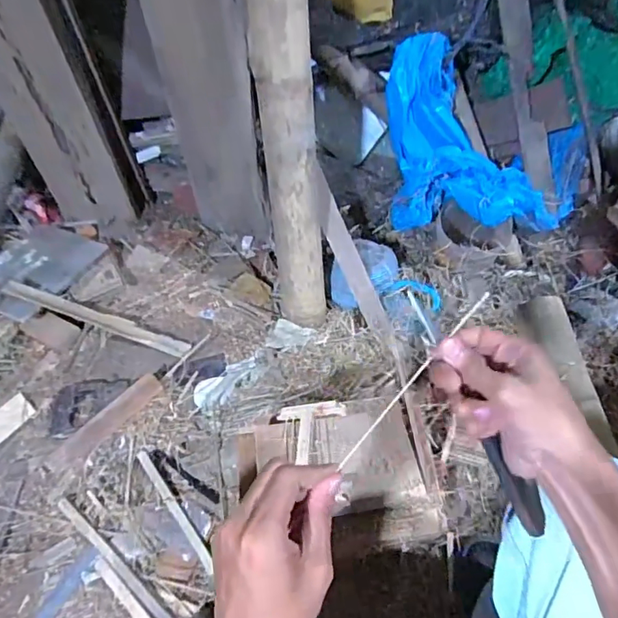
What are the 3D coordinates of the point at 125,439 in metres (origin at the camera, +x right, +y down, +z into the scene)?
(-0.309, 0.225, 0.869)

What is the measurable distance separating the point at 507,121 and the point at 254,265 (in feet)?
1.93

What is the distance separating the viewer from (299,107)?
0.76 m

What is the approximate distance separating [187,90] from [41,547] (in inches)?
32.03

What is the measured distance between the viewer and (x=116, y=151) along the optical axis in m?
1.12

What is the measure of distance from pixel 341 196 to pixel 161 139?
420 mm

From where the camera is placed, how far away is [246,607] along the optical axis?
0.27 m

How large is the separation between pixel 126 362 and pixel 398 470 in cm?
60.6

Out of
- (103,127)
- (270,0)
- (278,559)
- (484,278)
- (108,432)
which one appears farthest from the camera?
(103,127)

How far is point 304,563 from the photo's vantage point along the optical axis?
292 millimetres

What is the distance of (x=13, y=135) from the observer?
1.10m

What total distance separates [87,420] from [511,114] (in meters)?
0.97

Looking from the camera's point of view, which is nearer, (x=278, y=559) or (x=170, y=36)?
(x=278, y=559)

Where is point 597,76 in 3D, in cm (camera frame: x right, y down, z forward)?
(54.2, -43.2, 93.0)

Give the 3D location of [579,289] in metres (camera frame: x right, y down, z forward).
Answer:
(0.543, -0.038, 0.970)

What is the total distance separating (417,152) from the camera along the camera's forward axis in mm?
942

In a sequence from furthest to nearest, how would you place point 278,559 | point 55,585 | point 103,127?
point 103,127, point 55,585, point 278,559

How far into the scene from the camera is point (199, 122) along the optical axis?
3.264ft

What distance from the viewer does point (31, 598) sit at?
2.509 ft

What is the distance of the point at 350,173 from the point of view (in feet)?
3.70

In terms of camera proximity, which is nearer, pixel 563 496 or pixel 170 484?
pixel 563 496

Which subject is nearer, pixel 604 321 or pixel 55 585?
pixel 55 585

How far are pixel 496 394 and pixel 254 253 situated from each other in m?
0.84
